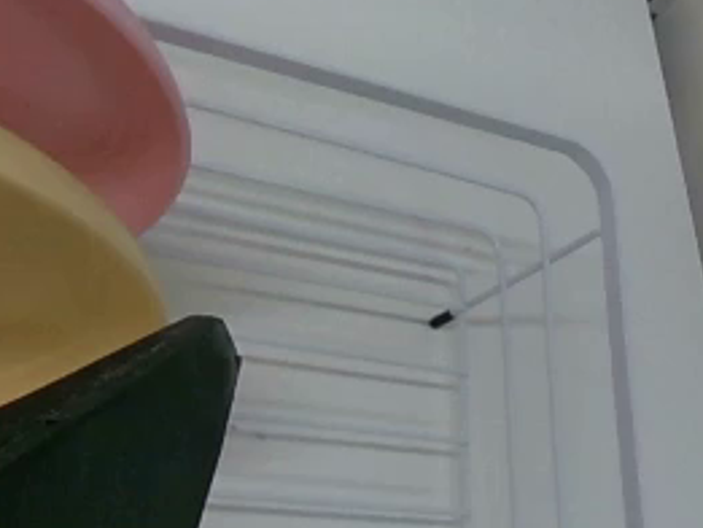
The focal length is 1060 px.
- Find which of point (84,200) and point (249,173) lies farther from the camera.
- I'd go with point (249,173).
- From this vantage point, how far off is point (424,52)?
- About 54.9 cm from the camera.
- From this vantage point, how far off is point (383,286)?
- It's roughly 48.3 cm from the lens.
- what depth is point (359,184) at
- It's about 50.0 cm away.
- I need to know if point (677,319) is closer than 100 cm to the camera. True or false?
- true
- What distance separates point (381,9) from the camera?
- I'd estimate 54.7 cm.
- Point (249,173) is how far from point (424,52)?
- The distance is about 12.8 cm.
